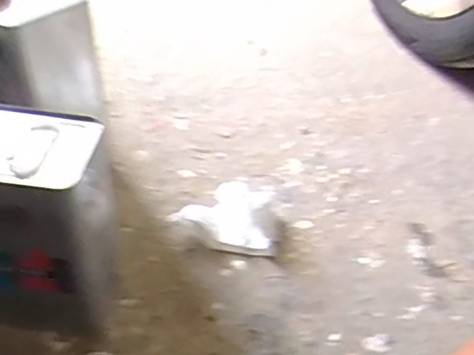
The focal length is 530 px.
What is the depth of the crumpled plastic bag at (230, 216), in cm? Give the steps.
Endpoints: (169, 216), (281, 235)
True size ≈ 16.7 cm
Size in the image = √((281 - 169)² + (235 - 216)²) = 114 px
Distance = focal length · true size / size in the image = 530 · 16.7 / 114 = 77.6 cm
